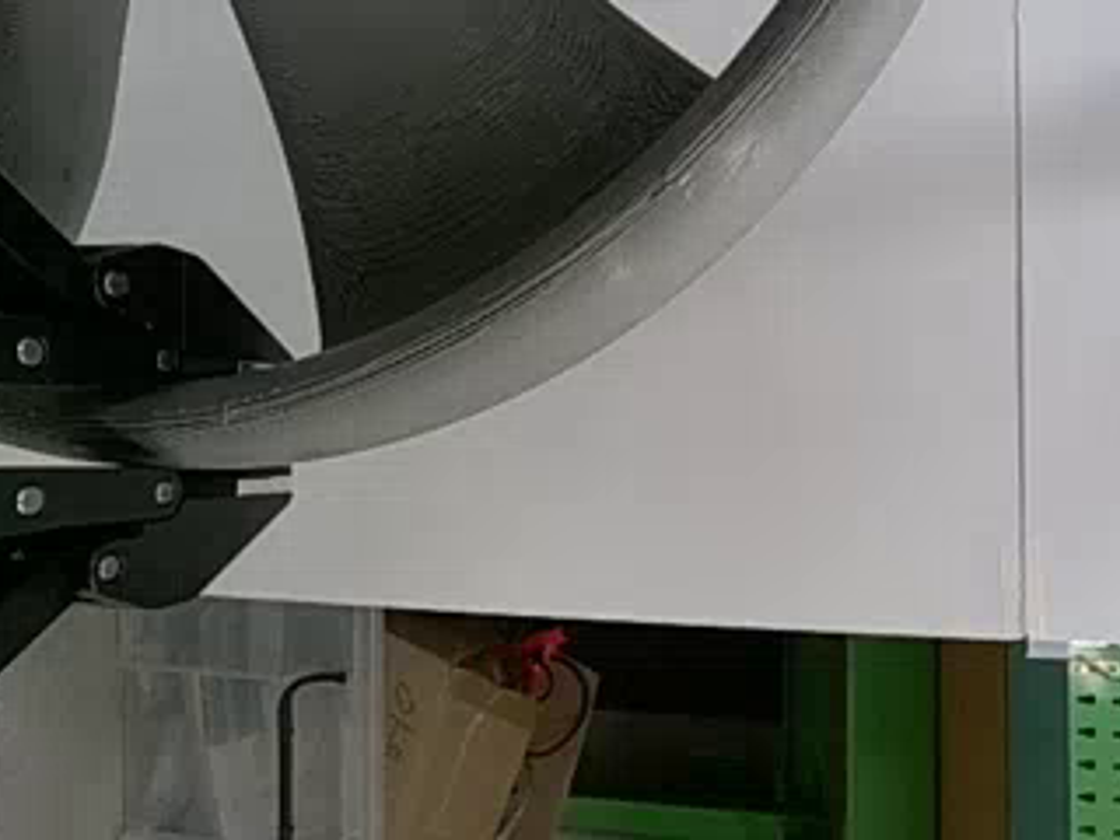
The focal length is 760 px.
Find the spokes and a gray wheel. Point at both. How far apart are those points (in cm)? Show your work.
Spokes: pixel (481, 106), depth ≈ 13.0 cm
Gray wheel: pixel (446, 159), depth ≈ 13.0 cm
Offset in the image plane ≈ 1.1 cm
Depth offset = 13.0 - 13.0 = 0.0 cm
Straight-line distance = √(offset in the image plane² + depth offset²) = √(1.1² + 0.0²) = 1.1 cm
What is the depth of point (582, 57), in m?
0.126
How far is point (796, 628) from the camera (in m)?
0.399
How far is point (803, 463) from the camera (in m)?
0.400
